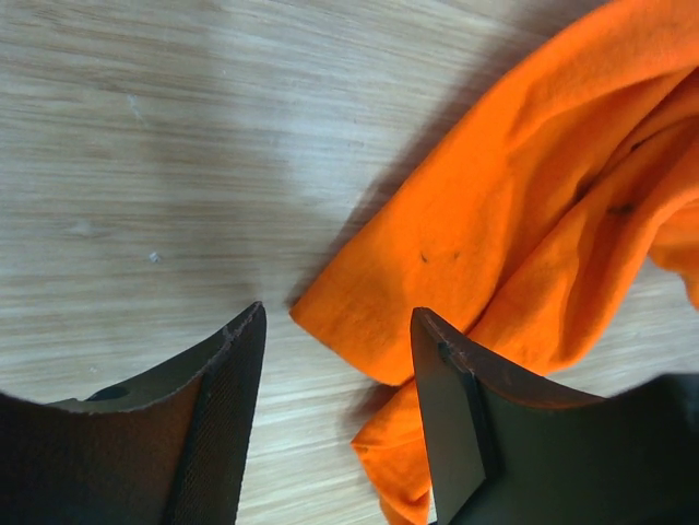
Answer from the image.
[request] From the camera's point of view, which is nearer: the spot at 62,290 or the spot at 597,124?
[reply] the spot at 62,290
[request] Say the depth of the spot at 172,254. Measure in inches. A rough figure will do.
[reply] 5 inches
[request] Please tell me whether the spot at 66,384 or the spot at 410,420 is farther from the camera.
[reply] the spot at 410,420
